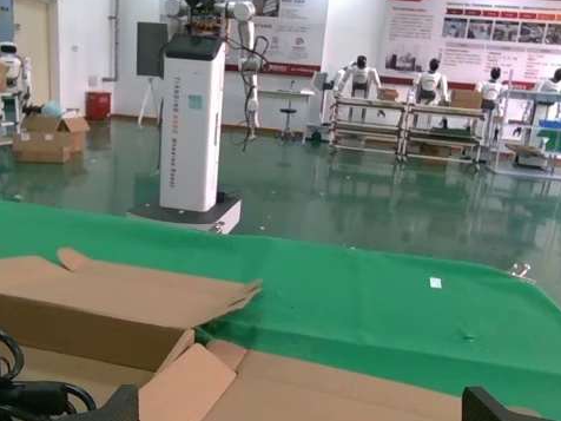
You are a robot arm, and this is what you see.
Which lies at a shorter distance from the camera: the spot at pixel <450, 58> or the spot at pixel <171, 139>?
Answer:
the spot at pixel <171, 139>
From where the camera is, is the spot at pixel <38, 140> the more distant one compared to the spot at pixel <347, 215>? (Y/N)
Answer:
Y
How far away from the viewer does the spot at pixel <327, 153> sit?
Answer:
20 ft
